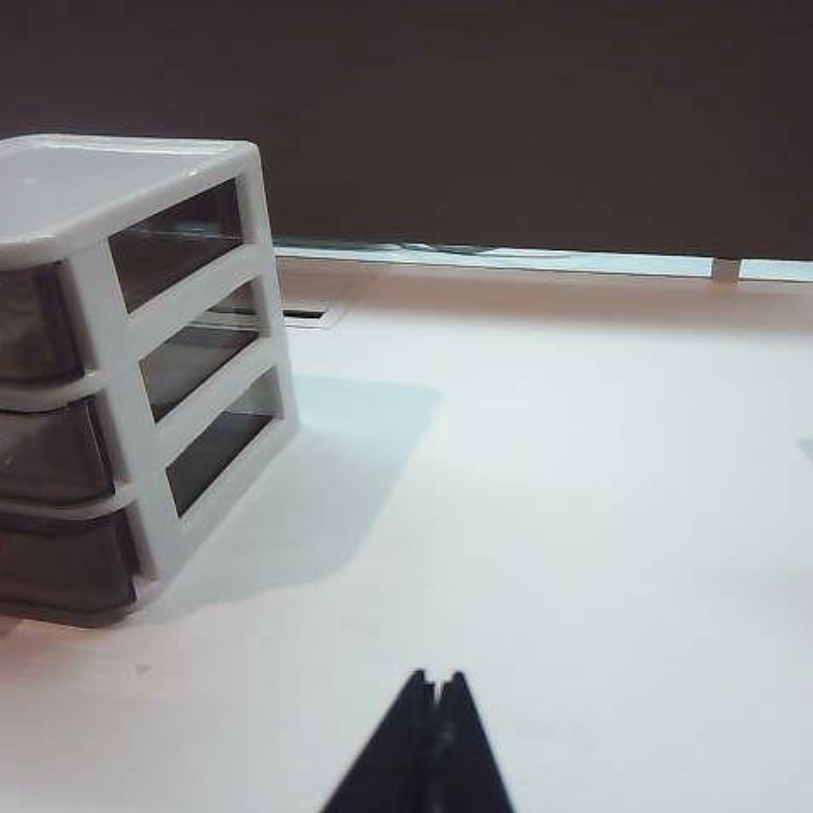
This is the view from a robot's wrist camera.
the drawer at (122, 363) lateral position vs fingertips (m; count right as positive) ... -0.140
fingers to the drawer forward along the gripper's axis (m) ... 0.187
